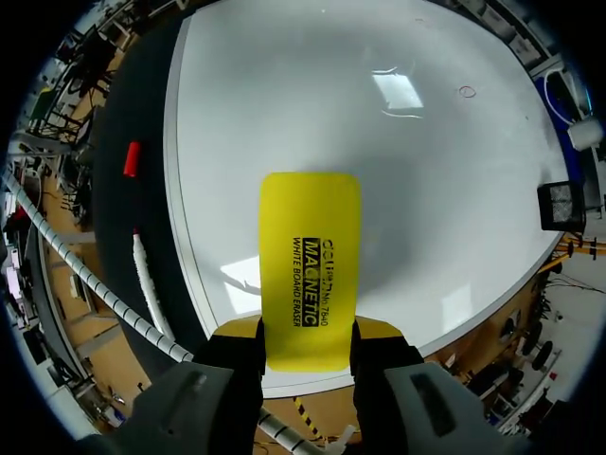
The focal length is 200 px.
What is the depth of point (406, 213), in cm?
14.7
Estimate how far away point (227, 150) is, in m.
0.145
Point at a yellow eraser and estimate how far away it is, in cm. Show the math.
Position in the image: (310, 210)
Edges: (260, 272), (357, 272)
Size in the image = 357 - 260 = 97 px
Actual size ≈ 4.3 cm
Depth = focal length × actual size / size in the image = 200 × 4.3 / 97 = 8.9 cm
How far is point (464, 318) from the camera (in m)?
0.150
